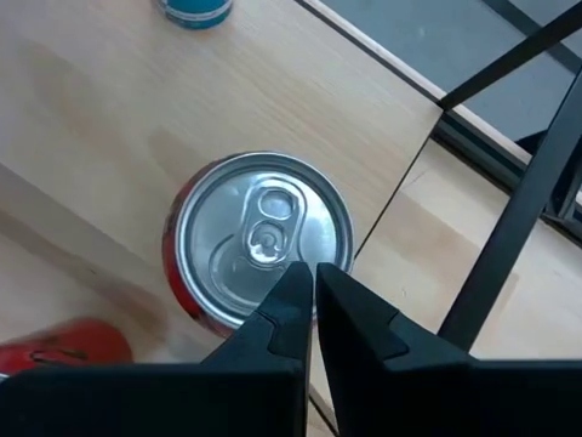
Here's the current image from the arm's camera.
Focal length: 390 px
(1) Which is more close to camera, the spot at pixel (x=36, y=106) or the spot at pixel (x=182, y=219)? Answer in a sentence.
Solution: Comparing the spot at pixel (x=36, y=106) with the spot at pixel (x=182, y=219), the nearer to the camera is the spot at pixel (x=182, y=219).
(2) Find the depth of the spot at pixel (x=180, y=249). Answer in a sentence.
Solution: The spot at pixel (x=180, y=249) appears at a camera distance of 11.3cm.
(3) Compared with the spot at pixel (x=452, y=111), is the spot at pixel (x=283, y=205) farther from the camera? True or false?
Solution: False.
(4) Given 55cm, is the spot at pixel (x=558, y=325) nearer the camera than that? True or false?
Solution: True.
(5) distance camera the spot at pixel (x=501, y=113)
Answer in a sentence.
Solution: Relative to the camera, the spot at pixel (x=501, y=113) sits at a depth of 131.8cm.
